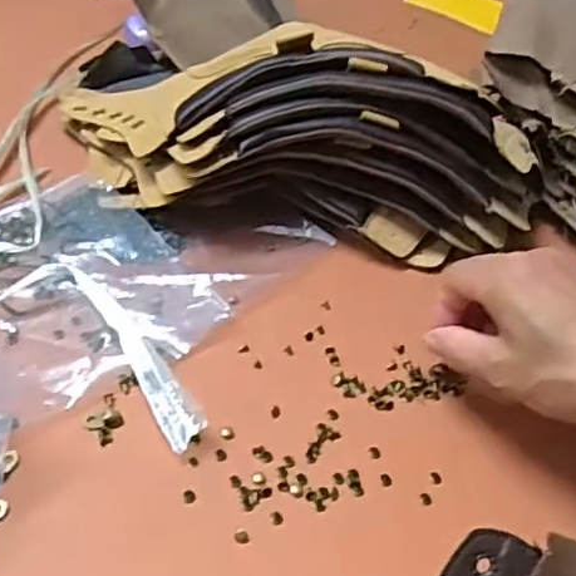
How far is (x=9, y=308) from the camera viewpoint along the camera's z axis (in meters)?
0.389

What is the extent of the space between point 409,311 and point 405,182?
0.256ft

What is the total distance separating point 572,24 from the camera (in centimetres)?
46.3

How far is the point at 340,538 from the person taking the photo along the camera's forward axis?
0.316 metres

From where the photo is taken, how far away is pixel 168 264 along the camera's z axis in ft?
1.373

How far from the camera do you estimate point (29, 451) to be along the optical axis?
12.92 inches

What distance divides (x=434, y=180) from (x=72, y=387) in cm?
23.6

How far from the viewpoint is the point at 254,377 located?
1.227 feet

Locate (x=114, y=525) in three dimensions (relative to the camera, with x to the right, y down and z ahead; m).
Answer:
(-0.073, 0.100, 0.310)

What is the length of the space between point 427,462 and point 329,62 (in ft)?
0.754

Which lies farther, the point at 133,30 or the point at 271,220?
the point at 133,30

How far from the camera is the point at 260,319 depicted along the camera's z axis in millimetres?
402

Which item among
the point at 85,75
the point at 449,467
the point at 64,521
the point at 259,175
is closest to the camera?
the point at 64,521

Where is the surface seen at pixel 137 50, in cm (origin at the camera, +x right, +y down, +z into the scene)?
(-11.0, -17.3, 53.4)

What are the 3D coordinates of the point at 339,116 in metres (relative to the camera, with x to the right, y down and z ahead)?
(0.029, -0.098, 0.420)

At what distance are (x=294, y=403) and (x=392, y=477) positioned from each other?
5.9 cm

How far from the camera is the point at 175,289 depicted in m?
0.408

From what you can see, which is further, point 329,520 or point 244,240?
point 244,240

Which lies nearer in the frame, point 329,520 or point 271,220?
point 329,520

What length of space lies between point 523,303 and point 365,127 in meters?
0.159

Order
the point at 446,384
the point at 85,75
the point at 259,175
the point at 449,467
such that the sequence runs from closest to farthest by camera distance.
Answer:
the point at 449,467
the point at 446,384
the point at 259,175
the point at 85,75

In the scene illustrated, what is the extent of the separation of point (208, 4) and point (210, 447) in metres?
0.387

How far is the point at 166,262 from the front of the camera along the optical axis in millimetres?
419
